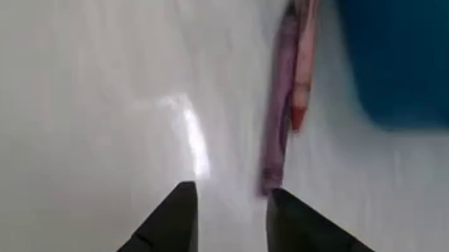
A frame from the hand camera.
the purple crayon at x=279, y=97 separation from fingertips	10.5 cm
